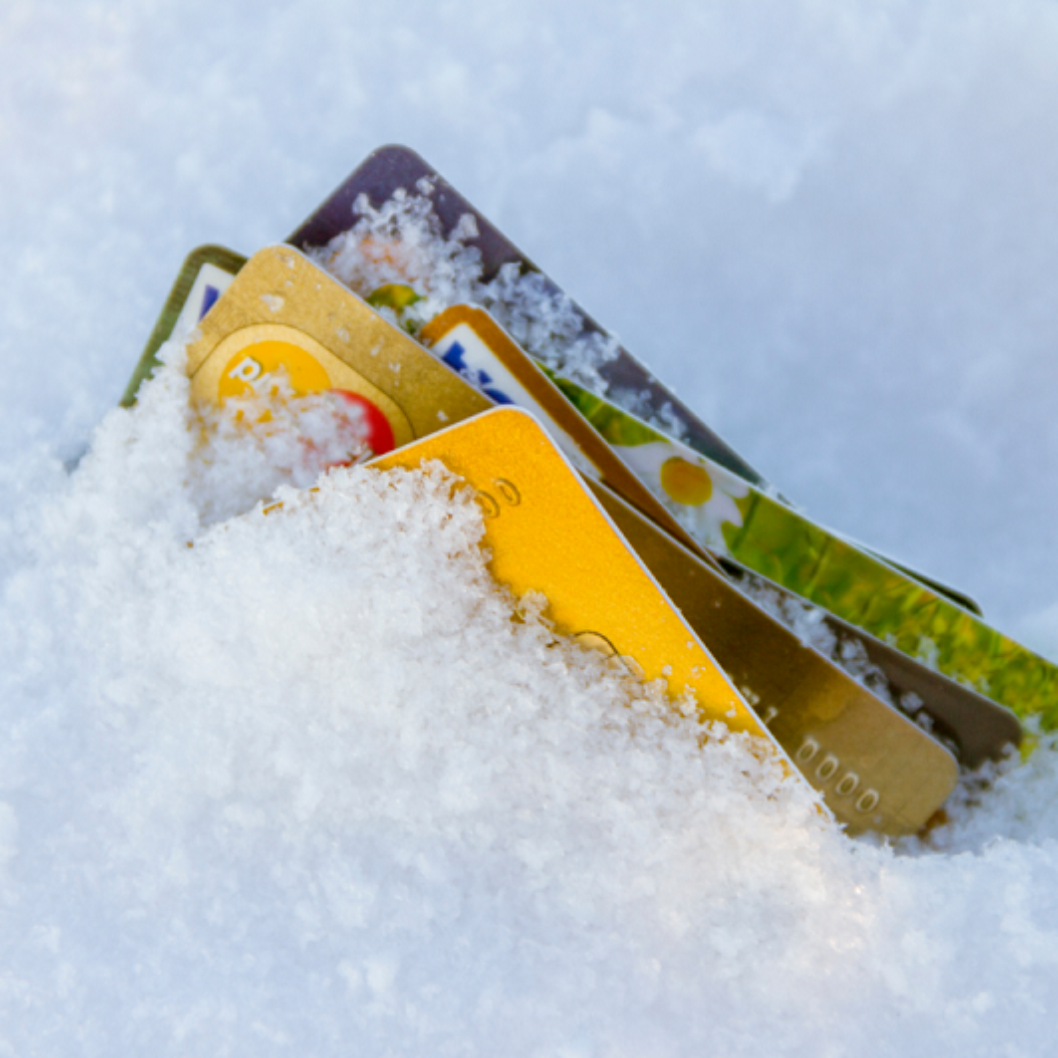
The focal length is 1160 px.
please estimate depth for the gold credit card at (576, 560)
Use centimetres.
Approx. 10.8 centimeters
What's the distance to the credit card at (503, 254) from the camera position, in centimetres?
Approx. 13.0 centimeters
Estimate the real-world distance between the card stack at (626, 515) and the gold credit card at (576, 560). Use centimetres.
Approx. 0.7 centimeters
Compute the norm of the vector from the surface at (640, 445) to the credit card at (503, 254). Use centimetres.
Approx. 2.7 centimeters
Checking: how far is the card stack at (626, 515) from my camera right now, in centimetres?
Approx. 10.9 centimeters
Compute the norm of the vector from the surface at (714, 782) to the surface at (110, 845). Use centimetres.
Approx. 5.6 centimeters
